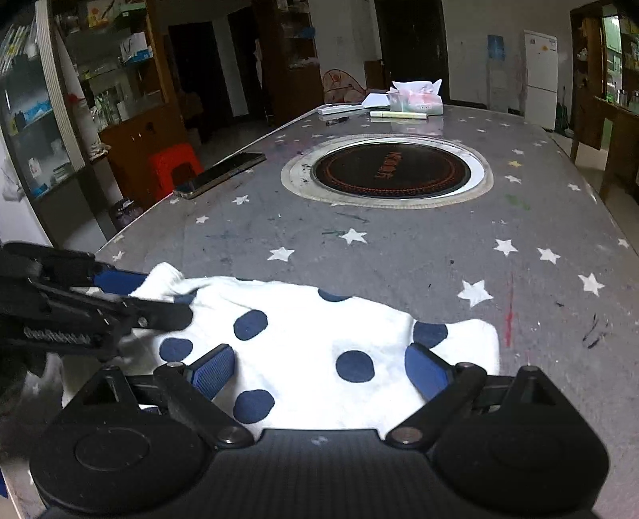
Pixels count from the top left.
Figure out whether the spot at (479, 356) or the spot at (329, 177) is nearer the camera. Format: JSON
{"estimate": "spot at (479, 356)"}
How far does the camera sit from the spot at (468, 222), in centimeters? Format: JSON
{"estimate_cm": 26.6}
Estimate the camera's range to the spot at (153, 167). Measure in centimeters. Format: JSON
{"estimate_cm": 163.8}
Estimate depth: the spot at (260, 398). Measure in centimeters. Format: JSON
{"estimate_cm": 11.8}
